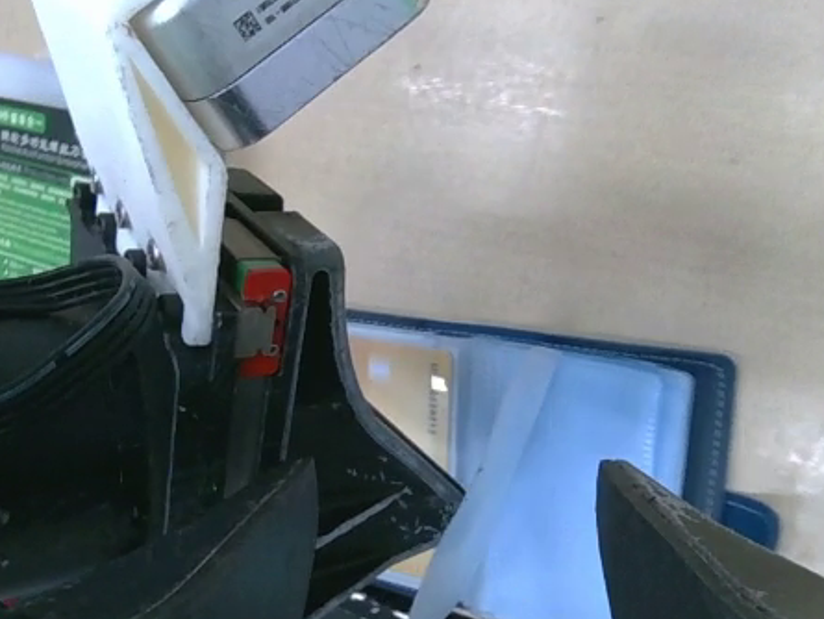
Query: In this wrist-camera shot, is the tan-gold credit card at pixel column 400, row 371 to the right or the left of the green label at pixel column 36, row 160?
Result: right
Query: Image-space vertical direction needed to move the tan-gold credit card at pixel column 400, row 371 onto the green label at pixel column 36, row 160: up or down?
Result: up
